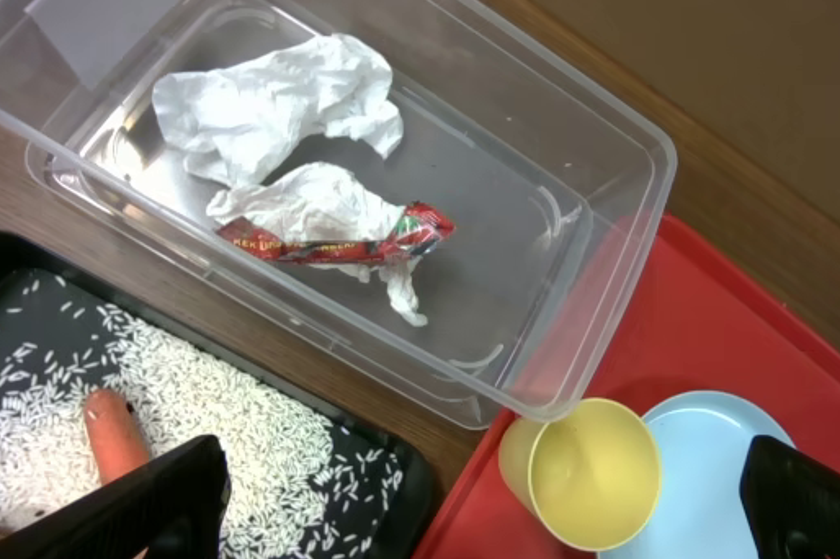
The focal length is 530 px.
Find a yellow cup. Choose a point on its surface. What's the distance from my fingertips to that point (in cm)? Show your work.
Where the fingertips would meet: at (483, 463), depth: about 9.5 cm
Yellow cup: at (580, 465), depth: about 32.5 cm
Ahead = object depth - fingertip depth = 32.5 - 9.5 = 23.0 cm
Right of the fingertips: about 5.7 cm
Down from the fingertips: about 8.2 cm
Distance = sqrt(ahead^2 + right^2 + down^2) = sqrt(23.0^2 + 5.7^2 + 8.2^2) = 25.1 cm
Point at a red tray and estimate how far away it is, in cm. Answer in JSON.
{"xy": [708, 337], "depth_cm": 41.6}
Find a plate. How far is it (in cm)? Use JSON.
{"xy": [705, 424], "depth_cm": 39.5}
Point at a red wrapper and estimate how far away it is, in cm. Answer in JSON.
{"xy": [425, 226], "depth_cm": 30.3}
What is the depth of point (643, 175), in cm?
32.5
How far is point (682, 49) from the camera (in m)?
0.413
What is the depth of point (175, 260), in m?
0.310
